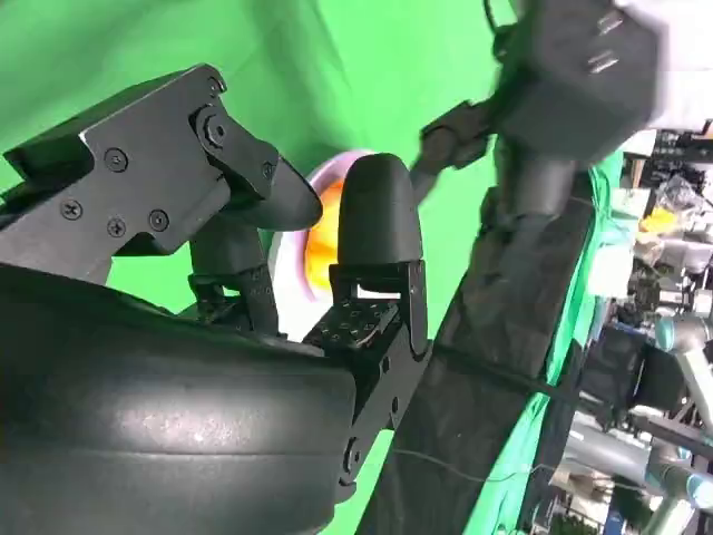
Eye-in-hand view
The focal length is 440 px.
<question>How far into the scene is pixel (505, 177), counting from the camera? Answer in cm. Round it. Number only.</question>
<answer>22</answer>
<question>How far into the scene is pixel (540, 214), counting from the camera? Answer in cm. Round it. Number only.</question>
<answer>22</answer>
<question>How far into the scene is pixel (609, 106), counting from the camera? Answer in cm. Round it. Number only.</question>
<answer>17</answer>
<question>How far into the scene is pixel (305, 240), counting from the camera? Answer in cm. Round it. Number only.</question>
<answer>32</answer>
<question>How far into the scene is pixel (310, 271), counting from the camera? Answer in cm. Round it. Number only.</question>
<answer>32</answer>
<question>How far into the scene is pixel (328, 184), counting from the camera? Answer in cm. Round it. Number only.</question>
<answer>32</answer>
